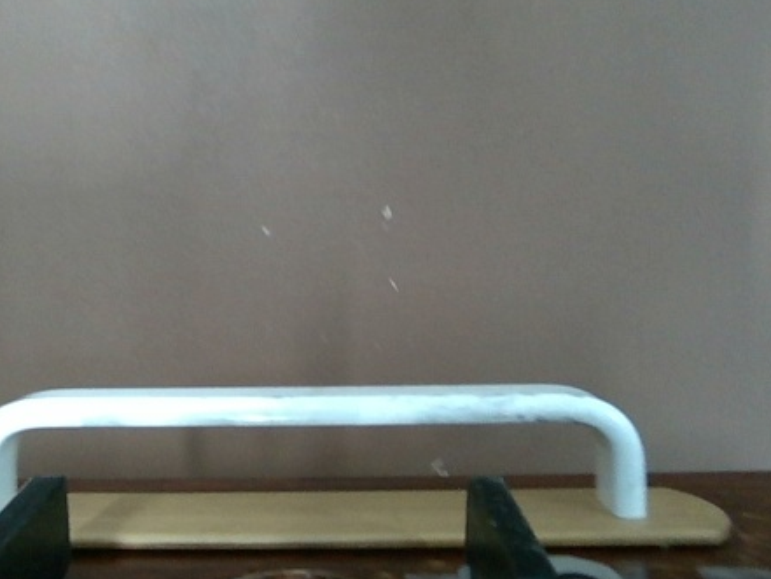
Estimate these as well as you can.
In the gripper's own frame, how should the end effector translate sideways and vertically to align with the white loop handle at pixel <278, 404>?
right: 2 millimetres and up: 24 millimetres

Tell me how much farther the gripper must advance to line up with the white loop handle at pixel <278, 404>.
13 millimetres

